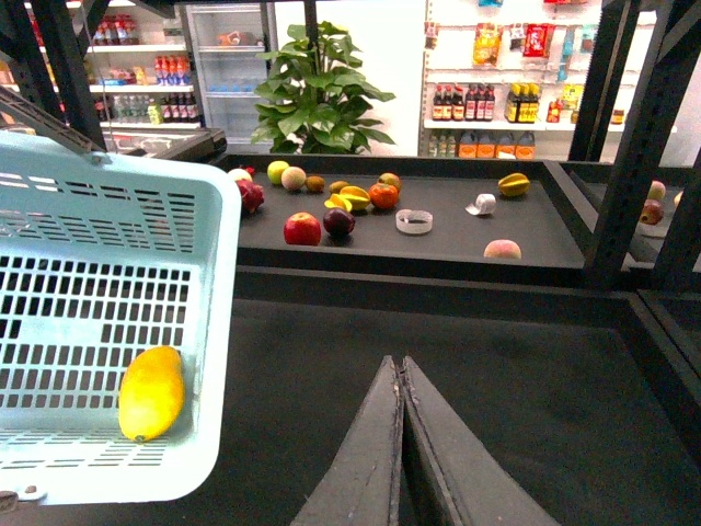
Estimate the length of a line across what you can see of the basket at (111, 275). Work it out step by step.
True size ≈ 28.3 cm
Edges: (120, 156), (120, 502)
Size in the image = 502 - 156 = 346 px
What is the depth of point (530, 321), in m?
0.811
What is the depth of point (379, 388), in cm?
8.5
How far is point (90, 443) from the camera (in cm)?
42.2
